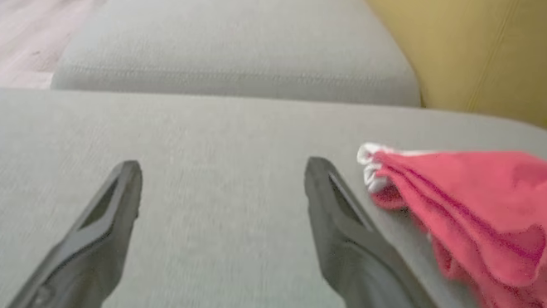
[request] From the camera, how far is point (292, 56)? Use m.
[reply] approx. 0.592 m
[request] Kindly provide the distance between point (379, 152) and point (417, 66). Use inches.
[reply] approx. 16.9 in
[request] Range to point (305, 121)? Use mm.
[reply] approx. 402 mm
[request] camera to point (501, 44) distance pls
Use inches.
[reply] approx. 21.3 in
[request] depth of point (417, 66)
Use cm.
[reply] approx. 68.2 cm
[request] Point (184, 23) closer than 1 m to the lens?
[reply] yes
